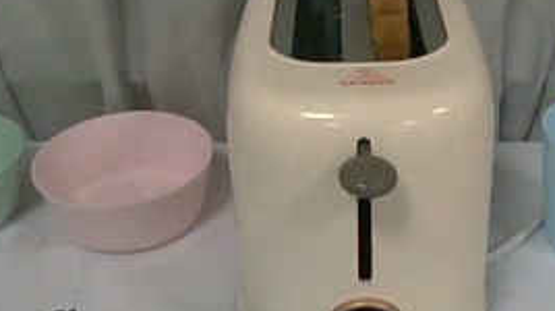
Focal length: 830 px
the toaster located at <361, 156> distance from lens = 36 cm
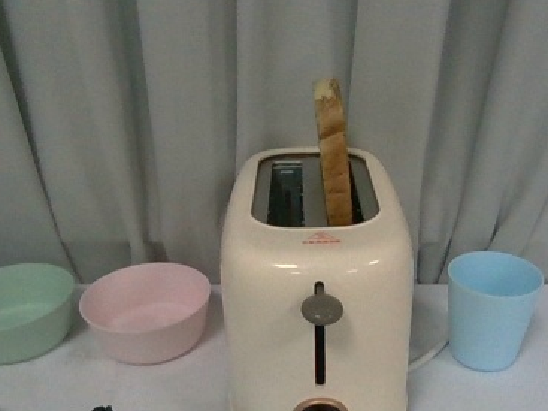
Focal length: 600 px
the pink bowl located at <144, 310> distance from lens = 59 cm
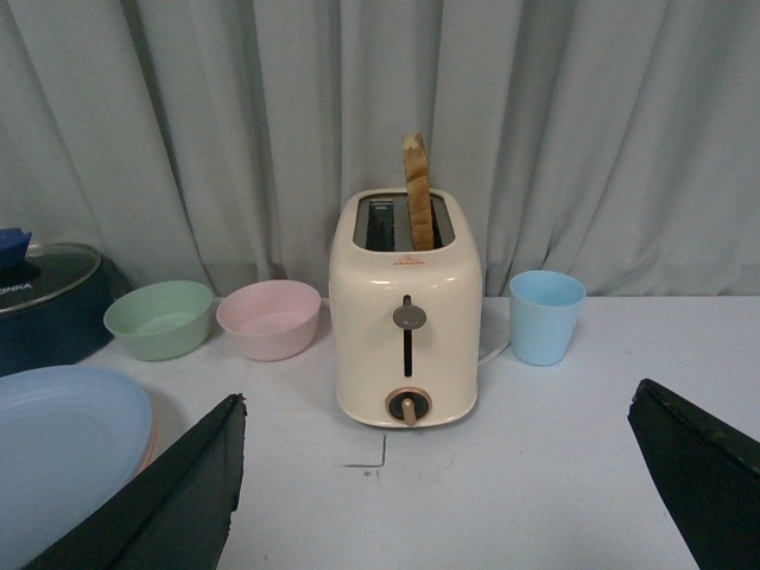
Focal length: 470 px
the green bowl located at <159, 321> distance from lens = 59 cm
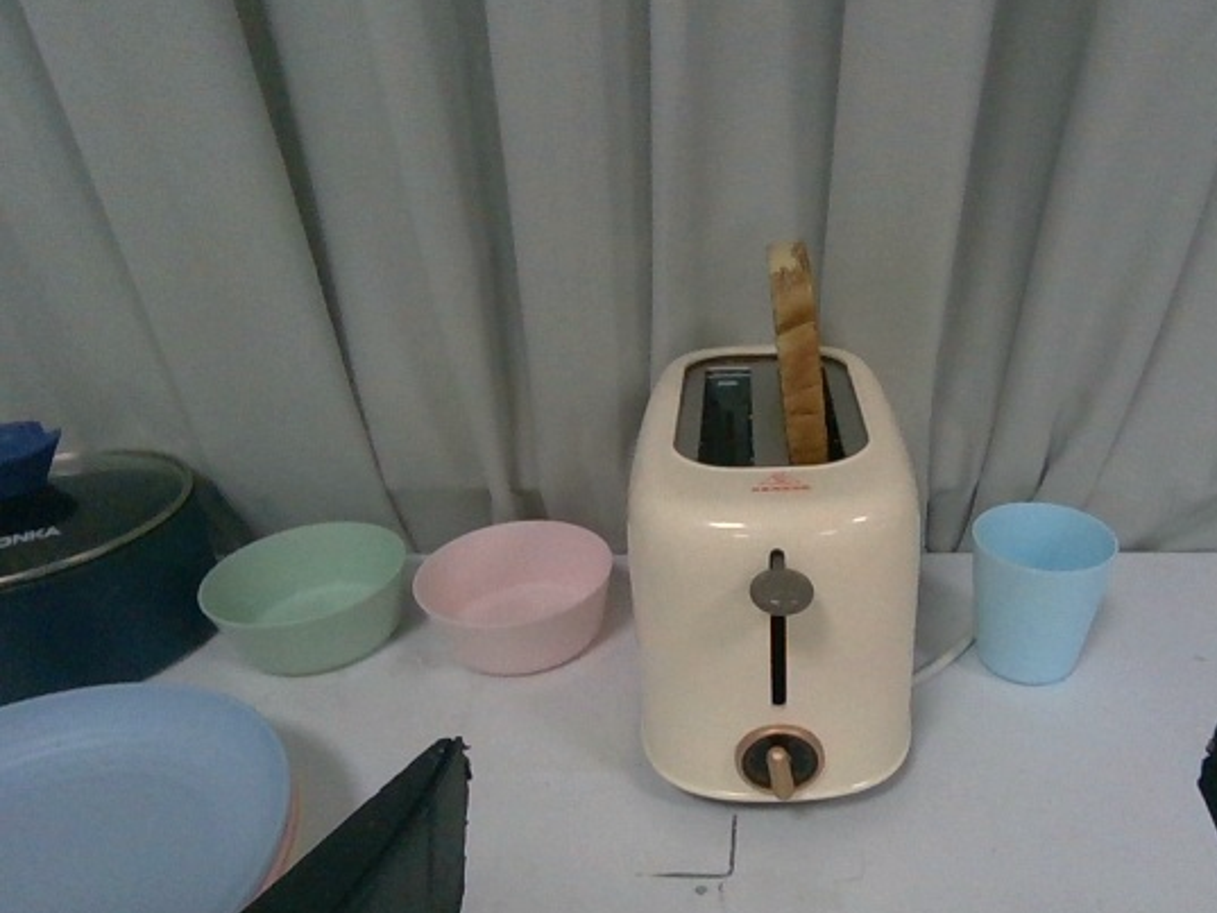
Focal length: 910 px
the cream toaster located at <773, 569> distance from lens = 36 cm
